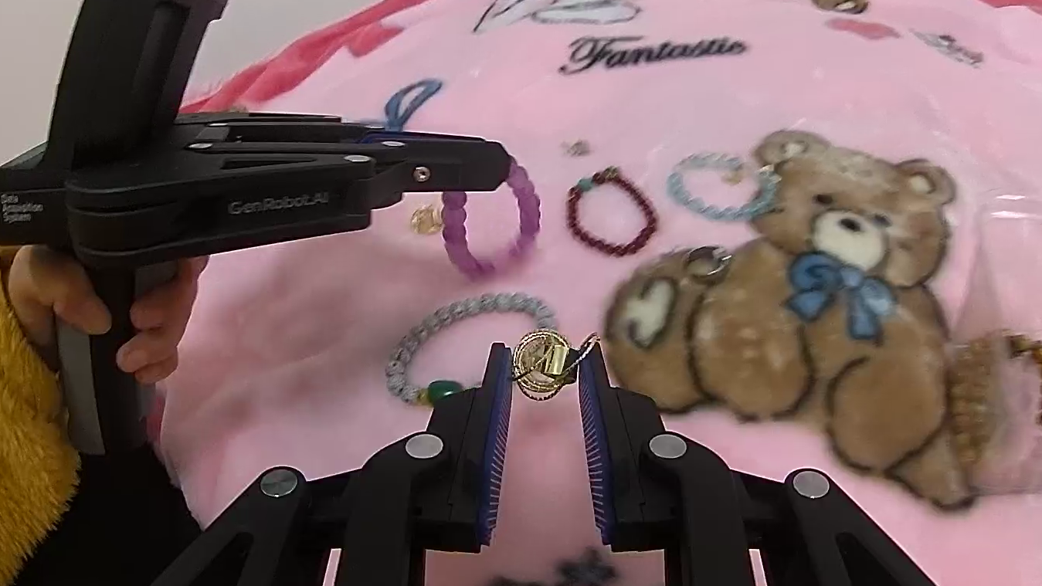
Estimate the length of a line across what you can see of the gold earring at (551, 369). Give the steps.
Physical size ≈ 2.1 cm
Edges: (547, 399), (556, 332)
Size in the image = √((556 - 547)² + (399 - 332)²) = 68 px
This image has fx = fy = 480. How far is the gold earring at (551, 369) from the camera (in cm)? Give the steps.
Depth = focal length · physical size / size in the image = 480 · 2.1 / 68 = 14.8 cm
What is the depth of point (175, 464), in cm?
17.5
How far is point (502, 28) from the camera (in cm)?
47.7
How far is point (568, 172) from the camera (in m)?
0.29
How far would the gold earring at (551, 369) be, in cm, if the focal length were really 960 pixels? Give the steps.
Depth = focal length · physical size / size in the image = 960 · 2.1 / 68 = 29.6 cm
